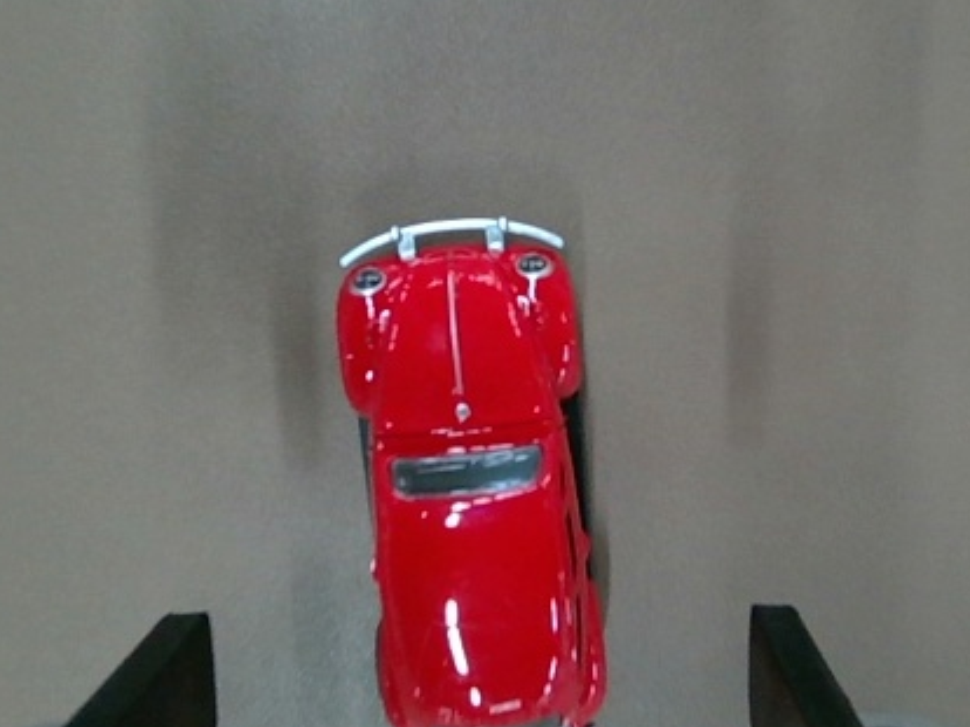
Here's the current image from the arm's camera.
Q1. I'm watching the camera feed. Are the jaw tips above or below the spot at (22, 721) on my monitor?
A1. above

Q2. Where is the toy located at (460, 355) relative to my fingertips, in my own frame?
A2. left: 0.2 inches, up: 1.9 inches, forward: 0.2 inches

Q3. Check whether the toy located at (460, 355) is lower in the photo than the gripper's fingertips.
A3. no

